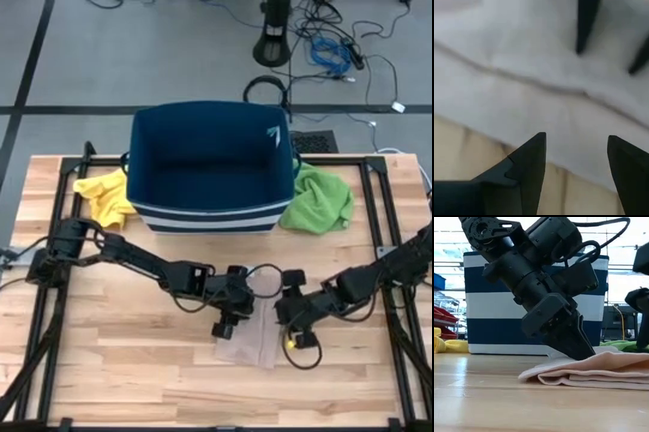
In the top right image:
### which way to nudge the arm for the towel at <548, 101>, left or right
left

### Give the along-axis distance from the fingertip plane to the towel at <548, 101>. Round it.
0.04 metres

